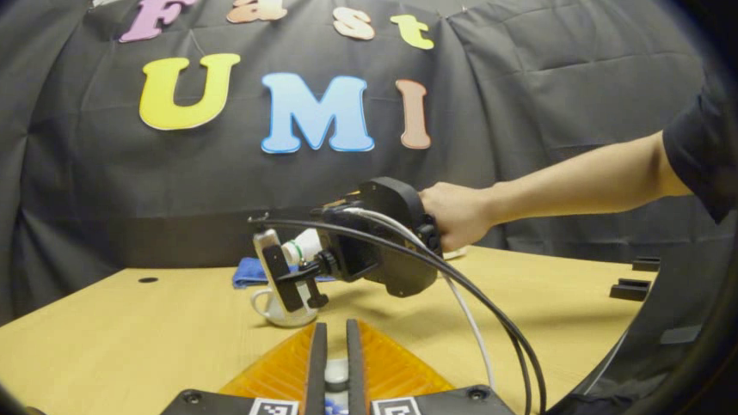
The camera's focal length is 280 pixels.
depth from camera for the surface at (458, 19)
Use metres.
~1.139 m.
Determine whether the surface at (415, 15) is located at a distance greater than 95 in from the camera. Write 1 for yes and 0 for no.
0
